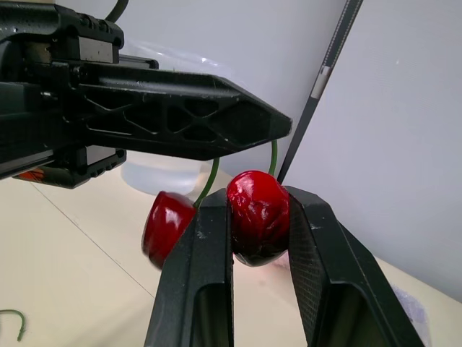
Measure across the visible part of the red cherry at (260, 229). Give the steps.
Actual size ~ 2.9 cm
Edge pixels: (255, 171), (264, 263)
Size in the image = sqrt((264 - 255)**2 + (263 - 171)**2) = 92 px
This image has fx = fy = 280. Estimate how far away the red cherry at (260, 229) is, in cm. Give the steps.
Distance = focal length * actual size / size in the image = 280 * 2.9 / 92 = 8.8 cm
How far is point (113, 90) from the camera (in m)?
0.09
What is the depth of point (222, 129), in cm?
9.3
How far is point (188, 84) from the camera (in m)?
0.09
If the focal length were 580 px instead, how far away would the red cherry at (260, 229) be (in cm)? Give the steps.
Distance = focal length * actual size / size in the image = 580 * 2.9 / 92 = 18.3 cm
